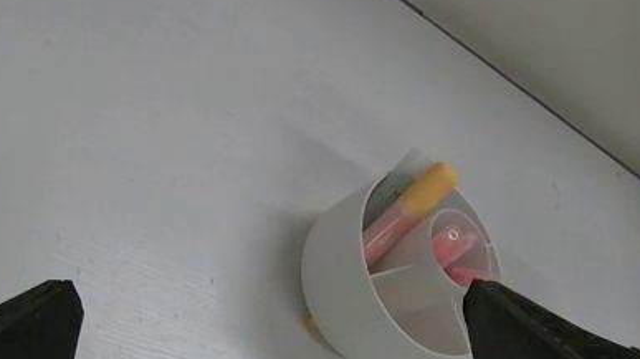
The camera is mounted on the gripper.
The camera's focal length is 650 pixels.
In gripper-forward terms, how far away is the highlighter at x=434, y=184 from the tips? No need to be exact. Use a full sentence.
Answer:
The remaining forward travel before the fingers are even with the highlighter at x=434, y=184 is 0.23 meters.
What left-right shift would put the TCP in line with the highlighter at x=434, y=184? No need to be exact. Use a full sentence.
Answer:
Lining my fingers up with the highlighter at x=434, y=184 takes a sideways move of 0.10 meters to the right.
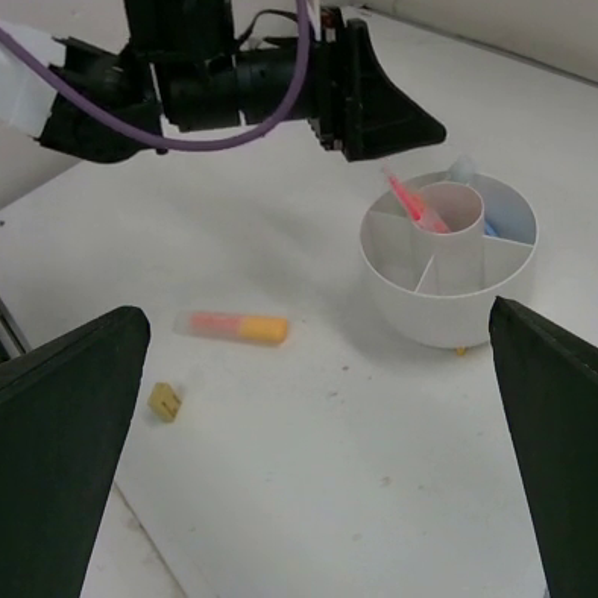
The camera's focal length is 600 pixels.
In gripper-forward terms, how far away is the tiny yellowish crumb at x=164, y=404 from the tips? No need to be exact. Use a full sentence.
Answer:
The remaining forward travel before the fingers are even with the tiny yellowish crumb at x=164, y=404 is 0.14 meters.
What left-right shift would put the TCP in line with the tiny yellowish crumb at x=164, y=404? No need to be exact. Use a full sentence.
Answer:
Lining my fingers up with the tiny yellowish crumb at x=164, y=404 takes a sideways move of 0.14 meters to the left.
